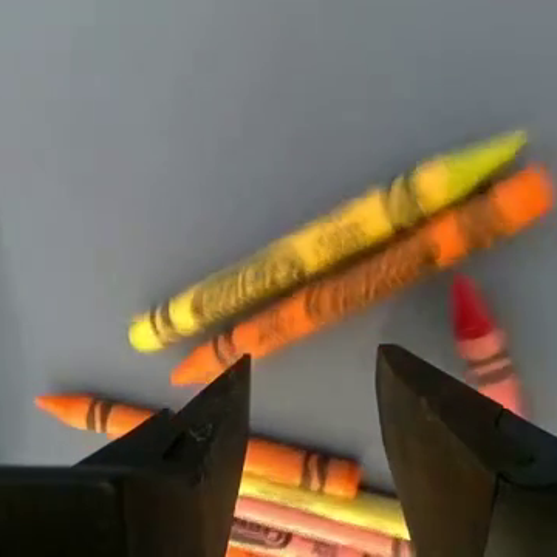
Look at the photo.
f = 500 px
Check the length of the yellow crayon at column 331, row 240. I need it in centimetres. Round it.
10 cm
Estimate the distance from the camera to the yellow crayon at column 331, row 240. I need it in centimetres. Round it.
10 cm
